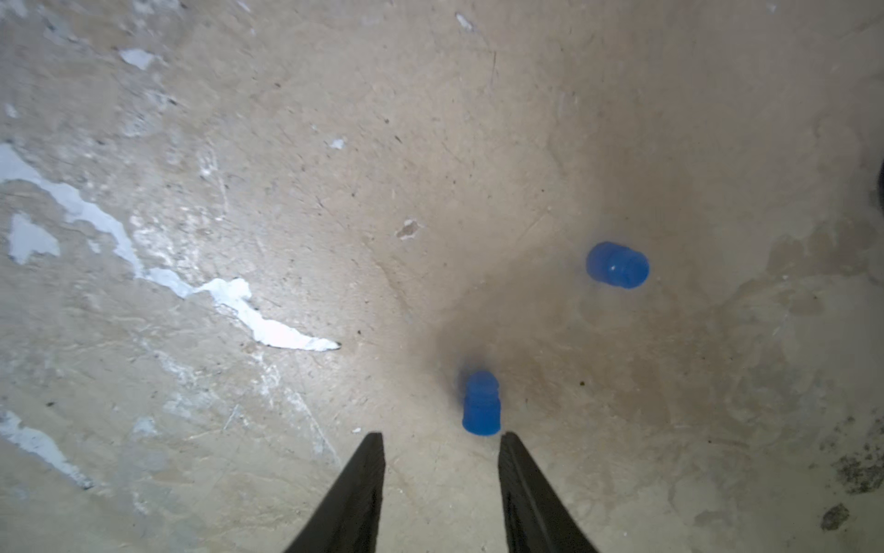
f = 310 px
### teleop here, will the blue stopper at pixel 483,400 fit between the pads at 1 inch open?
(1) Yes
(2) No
(1) Yes

